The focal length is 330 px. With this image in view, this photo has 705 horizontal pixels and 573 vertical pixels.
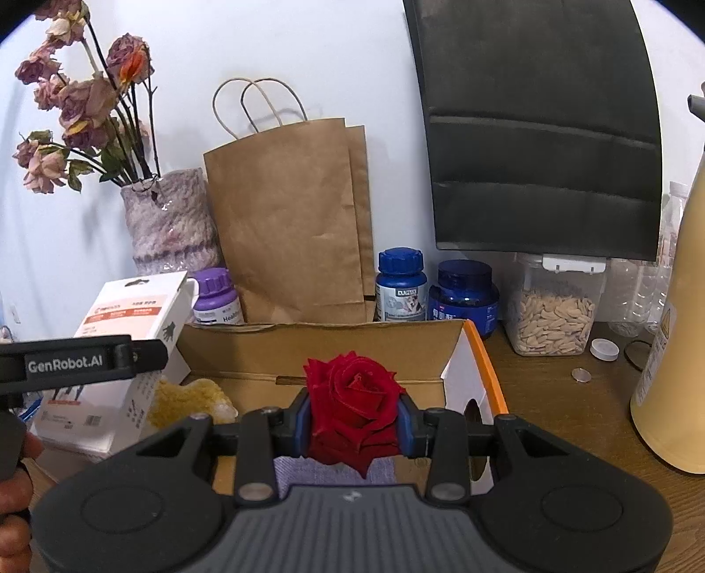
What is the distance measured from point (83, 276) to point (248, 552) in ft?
2.911

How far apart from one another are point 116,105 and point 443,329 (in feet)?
1.505

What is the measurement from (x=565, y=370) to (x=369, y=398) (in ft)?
0.965

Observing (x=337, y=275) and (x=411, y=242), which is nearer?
(x=337, y=275)

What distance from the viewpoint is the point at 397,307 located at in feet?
1.284

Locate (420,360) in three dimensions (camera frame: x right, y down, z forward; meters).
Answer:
(0.064, 0.041, 0.309)

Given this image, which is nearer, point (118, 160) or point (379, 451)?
point (379, 451)

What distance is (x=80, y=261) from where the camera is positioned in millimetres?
593

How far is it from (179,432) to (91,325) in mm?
190

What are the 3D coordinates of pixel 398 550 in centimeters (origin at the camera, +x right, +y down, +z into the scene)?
(0.7, 3.6, 4.1)

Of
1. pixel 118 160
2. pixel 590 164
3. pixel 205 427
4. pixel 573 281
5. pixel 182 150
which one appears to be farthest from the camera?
pixel 182 150

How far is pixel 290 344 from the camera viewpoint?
1.059 ft

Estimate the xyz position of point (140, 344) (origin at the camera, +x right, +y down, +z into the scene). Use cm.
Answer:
(-10.7, 1.3, 13.9)

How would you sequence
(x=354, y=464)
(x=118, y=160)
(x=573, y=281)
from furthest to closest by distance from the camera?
(x=118, y=160), (x=573, y=281), (x=354, y=464)

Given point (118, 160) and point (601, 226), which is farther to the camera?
point (118, 160)

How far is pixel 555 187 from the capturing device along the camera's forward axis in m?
0.248

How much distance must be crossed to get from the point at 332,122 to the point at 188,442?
0.352 metres

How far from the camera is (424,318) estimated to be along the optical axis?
40.9cm

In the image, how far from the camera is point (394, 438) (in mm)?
117

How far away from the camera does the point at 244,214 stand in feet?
1.261

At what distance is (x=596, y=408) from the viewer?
0.803 feet

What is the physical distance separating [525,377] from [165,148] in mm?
616

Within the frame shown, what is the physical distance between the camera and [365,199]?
0.377 meters
